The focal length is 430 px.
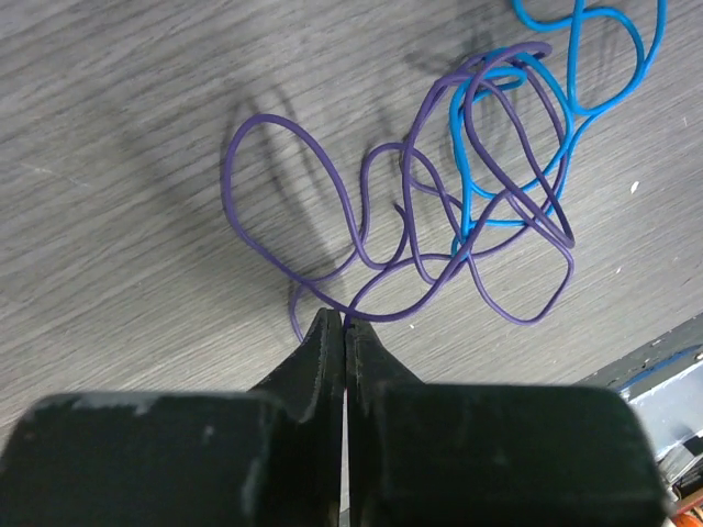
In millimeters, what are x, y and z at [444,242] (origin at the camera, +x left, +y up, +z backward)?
(-34, 9, -160)

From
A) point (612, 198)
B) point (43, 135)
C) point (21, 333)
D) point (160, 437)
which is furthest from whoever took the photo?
point (612, 198)

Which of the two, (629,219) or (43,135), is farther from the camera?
(629,219)

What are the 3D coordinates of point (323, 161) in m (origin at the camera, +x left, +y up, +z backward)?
(0.007, 0.026, -0.110)

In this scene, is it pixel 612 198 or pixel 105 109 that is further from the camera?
pixel 612 198

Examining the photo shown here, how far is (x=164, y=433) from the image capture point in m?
0.03

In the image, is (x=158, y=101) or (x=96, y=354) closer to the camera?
(x=158, y=101)

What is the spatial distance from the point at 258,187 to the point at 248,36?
0.04 m

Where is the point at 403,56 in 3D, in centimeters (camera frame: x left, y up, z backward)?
(-1.3, 5.3, -10.8)

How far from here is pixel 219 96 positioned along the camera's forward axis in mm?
98

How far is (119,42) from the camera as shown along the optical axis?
3.31 inches

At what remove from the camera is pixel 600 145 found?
15.9 cm

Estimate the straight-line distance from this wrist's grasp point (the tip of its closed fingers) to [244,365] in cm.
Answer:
4.4

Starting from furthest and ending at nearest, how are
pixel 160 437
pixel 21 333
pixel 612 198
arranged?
pixel 612 198, pixel 21 333, pixel 160 437

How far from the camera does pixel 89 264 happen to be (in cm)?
11.2

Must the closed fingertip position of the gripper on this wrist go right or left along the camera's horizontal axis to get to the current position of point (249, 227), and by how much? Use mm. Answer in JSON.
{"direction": "left", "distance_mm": 26}

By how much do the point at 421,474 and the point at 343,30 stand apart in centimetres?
9.8

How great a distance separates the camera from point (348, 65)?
0.10m

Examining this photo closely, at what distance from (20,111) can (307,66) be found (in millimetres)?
60

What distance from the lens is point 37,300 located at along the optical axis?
113mm

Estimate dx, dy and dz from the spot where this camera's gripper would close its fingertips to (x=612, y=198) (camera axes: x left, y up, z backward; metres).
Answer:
(-0.115, 0.047, -0.035)

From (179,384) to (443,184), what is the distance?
117 millimetres

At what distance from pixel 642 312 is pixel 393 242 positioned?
0.733 feet

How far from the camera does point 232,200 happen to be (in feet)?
0.38

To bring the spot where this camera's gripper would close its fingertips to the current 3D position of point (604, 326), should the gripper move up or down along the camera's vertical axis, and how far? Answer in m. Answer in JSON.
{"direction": "down", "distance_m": 0.021}

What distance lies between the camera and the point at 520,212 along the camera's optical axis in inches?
5.85

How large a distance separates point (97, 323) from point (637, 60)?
0.583 feet
